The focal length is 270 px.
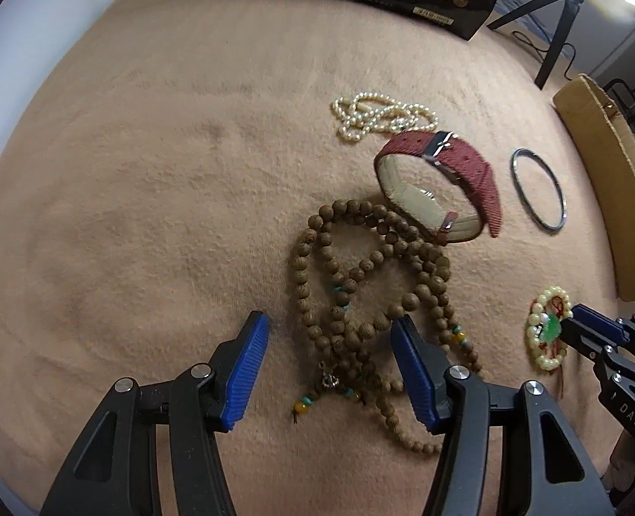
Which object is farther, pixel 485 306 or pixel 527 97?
pixel 527 97

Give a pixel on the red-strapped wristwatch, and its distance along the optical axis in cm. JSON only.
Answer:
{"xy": [437, 182], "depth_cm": 14.4}

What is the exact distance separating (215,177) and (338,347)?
10.2cm

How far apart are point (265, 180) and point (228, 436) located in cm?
12.8

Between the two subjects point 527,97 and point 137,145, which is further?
point 527,97

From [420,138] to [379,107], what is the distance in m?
0.07

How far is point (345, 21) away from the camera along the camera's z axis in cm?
17.7

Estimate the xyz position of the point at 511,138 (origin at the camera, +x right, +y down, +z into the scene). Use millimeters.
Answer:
(158, -96, 165)

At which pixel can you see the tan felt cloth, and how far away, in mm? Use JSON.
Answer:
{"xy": [148, 191], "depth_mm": 124}

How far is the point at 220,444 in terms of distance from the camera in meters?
0.10

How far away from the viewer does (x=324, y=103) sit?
0.15m

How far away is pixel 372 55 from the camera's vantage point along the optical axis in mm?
167

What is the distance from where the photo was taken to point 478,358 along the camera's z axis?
12.2 centimetres

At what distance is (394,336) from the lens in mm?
109

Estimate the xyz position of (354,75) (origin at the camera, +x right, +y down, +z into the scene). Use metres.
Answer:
(0.024, -0.126, 0.157)

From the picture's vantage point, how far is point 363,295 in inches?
4.94

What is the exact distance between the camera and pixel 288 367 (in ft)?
0.38

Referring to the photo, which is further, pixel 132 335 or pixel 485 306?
pixel 485 306

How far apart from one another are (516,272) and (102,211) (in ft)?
0.82
